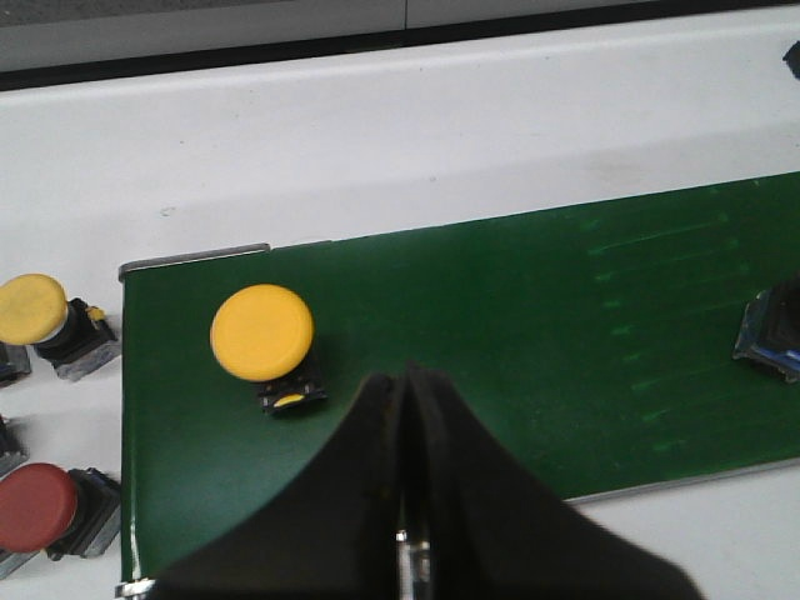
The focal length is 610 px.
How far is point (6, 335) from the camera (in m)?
0.305
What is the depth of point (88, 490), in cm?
30.9
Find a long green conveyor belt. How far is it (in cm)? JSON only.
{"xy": [581, 324], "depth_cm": 31.5}
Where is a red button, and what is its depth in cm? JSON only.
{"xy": [38, 494], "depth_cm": 27.6}
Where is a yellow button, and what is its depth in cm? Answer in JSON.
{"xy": [263, 328], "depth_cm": 26.6}
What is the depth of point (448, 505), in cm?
6.9
